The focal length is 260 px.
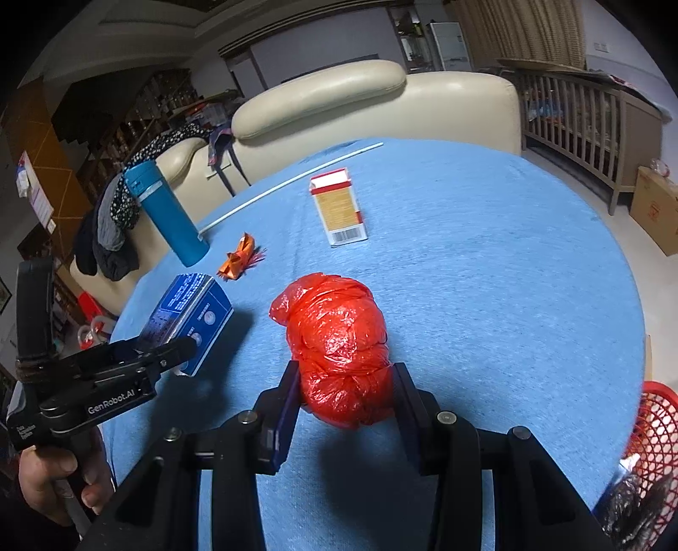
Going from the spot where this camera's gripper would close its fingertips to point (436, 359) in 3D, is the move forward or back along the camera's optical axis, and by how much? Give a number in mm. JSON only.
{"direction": "forward", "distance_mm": 49}

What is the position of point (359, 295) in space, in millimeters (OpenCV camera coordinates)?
(8, -1, 124)

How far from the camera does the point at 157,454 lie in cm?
5.1

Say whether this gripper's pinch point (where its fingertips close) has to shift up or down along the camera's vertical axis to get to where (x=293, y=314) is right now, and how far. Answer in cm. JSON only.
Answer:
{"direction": "up", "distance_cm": 2.8}

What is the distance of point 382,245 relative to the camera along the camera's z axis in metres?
0.287

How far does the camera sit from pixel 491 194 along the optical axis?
300 mm

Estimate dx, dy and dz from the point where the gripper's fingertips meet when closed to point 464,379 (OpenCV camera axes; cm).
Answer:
(8.3, 2.0, 3.2)

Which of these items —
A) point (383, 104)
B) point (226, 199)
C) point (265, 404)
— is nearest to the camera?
point (265, 404)

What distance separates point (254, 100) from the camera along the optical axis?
557 mm

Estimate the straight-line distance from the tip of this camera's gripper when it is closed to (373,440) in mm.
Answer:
65

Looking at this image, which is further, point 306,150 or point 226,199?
point 226,199

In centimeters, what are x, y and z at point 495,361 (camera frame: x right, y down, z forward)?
(10.9, 4.6, 16.0)

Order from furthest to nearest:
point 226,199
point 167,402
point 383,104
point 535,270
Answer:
point 226,199 → point 383,104 → point 167,402 → point 535,270

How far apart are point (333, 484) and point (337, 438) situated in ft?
0.110

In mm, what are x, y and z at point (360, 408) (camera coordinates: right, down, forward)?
(7, 45, 100)

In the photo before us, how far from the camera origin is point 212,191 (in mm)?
740

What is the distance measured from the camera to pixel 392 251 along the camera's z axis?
10.79 inches

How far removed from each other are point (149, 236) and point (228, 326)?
0.973 meters

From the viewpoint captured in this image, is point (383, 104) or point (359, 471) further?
point (383, 104)

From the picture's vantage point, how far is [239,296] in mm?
305

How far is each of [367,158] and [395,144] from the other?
0.322 feet

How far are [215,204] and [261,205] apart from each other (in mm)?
399

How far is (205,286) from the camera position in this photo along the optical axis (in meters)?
0.201

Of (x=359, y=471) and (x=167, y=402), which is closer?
(x=359, y=471)

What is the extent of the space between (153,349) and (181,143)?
912mm

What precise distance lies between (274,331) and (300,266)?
9.3 centimetres

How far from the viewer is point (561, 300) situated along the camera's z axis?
167mm
